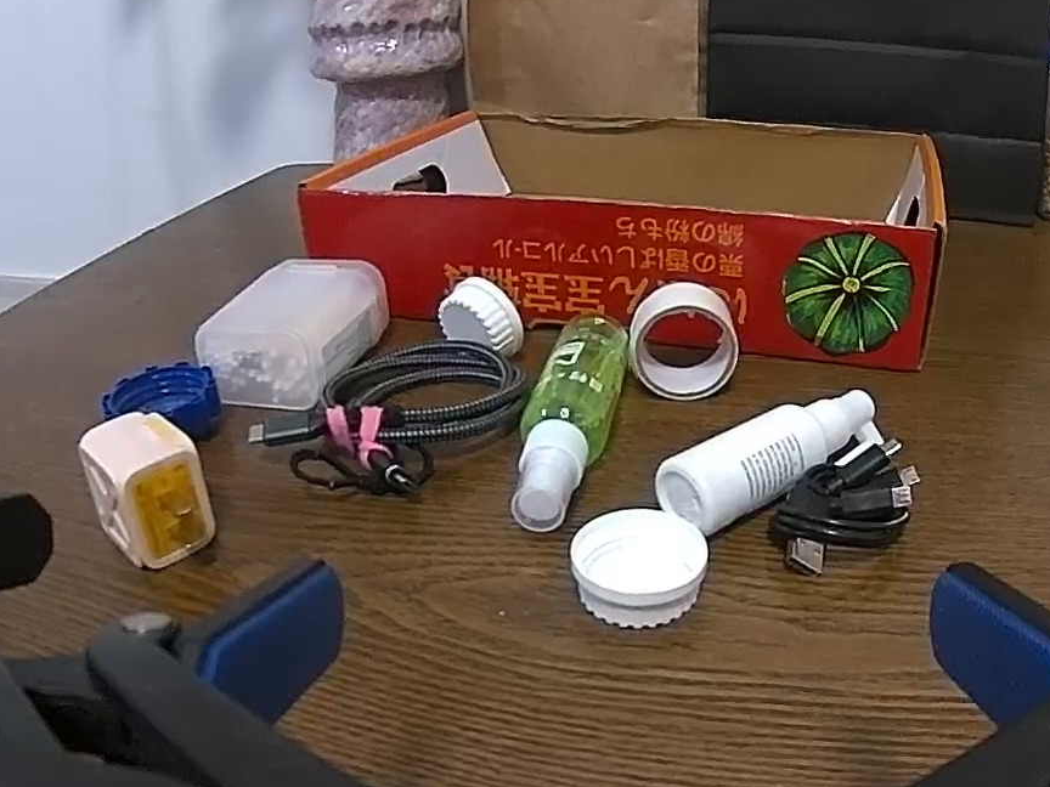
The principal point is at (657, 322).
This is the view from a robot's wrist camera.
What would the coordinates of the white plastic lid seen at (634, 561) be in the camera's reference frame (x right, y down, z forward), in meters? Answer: -0.002, 0.060, 0.259
